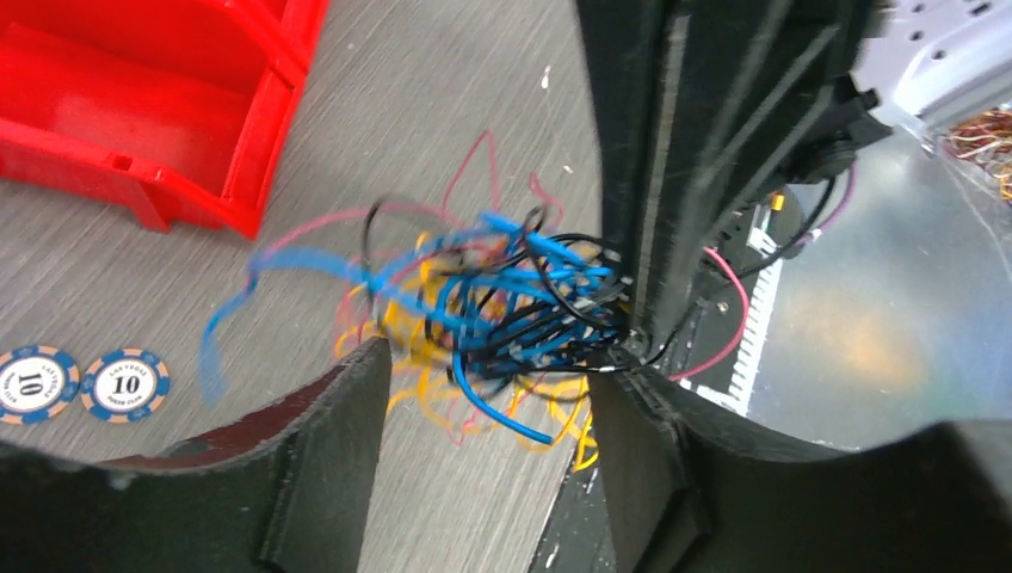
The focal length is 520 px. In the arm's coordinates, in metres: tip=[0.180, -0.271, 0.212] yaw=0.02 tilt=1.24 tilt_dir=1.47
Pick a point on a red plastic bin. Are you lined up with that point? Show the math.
Red plastic bin: at (153, 86)
Where the gripper would land if lowered vertically: (494, 351)
Gap right in the picture ≈ -0.171 m
Gap up in the picture ≈ 0.202 m
Picture right, in the arm's axes = (cos(yaw), sin(yaw)) = (cos(0.02), sin(0.02)) = (1.000, 0.020)
Picture up, in the arm's axes = (-sin(yaw), cos(yaw)) = (-0.020, 1.000)
Move = gap right * picture right + gap up * picture up = -0.171 * (1.000, 0.020) + 0.202 * (-0.020, 1.000) = (-0.175, 0.199) m
Goal = tip + move = (0.180, -0.271) + (-0.175, 0.199) = (0.005, -0.072) m
Distance to move = sqrt((-0.175)^2 + 0.199^2) = 0.265 m
Lined up (within 0.02 m)? 0.265 >= 0.02, so no
